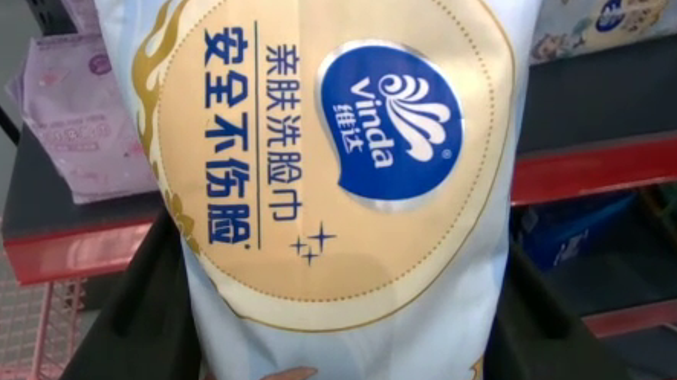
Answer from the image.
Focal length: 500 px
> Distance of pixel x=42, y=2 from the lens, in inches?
20.4 inches.
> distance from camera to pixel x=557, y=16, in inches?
17.6 inches.
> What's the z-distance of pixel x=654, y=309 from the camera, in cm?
80.8 centimetres.
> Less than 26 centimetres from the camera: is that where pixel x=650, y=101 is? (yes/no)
No.
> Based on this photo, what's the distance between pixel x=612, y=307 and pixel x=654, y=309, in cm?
6.8 centimetres.
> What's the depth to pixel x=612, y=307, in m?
0.795 metres.
